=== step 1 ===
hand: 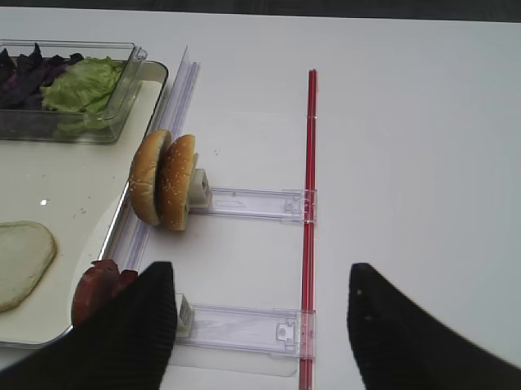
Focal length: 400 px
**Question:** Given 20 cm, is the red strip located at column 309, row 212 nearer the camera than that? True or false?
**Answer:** False

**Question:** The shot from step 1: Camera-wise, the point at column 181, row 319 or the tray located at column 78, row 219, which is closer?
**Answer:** point at column 181, row 319

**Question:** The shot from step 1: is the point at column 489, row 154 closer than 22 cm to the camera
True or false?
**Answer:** False

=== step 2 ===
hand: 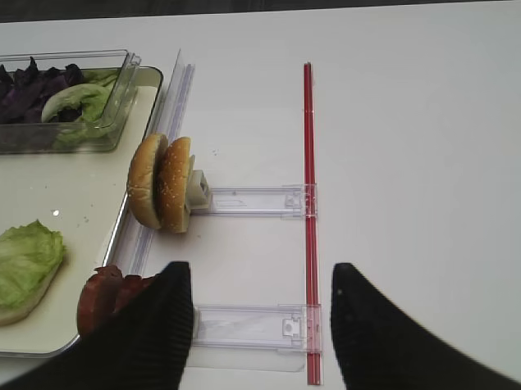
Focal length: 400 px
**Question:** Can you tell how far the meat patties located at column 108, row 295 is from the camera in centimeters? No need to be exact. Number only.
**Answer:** 31

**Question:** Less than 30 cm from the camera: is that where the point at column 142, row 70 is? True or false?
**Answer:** False

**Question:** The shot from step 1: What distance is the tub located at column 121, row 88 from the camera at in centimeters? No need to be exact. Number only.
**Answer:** 47

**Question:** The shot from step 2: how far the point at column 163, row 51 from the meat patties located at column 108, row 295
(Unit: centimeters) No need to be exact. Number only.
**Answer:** 40

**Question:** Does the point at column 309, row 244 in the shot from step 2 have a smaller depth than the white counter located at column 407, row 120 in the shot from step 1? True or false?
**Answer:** True

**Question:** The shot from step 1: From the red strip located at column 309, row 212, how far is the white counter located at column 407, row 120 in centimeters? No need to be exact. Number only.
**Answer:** 18

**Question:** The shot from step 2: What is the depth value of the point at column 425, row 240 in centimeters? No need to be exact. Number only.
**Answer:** 37

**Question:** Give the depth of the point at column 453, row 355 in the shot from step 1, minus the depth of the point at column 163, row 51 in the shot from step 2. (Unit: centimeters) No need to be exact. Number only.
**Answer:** -51

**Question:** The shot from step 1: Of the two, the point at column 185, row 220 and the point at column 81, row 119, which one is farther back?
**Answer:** point at column 81, row 119

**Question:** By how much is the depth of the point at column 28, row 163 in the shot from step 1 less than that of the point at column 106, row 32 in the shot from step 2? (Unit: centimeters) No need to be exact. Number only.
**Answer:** 18

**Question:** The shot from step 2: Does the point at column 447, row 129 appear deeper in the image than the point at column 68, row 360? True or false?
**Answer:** True

